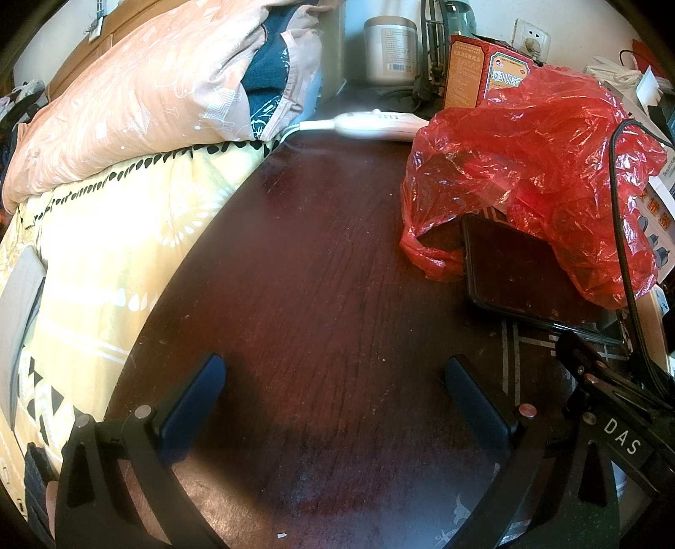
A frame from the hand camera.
Point to the peach pillow.
Answer:
(127, 106)
is there a dark wooden table here
Answer yes or no.
Answer:
Yes
Which of these is closer to the viewer: pixel (220, 91) or pixel (446, 259)?
Answer:
pixel (446, 259)
Point to a phone.
Answer:
(519, 275)
Tell me if the yellow quilt at (114, 254) is beyond 300 millimeters from the camera. Answer yes or no.
Answer:
No
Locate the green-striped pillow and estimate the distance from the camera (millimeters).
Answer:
No green-striped pillow visible
Quick one: depth of pixel (326, 373) (millimeters)?
Answer:
110
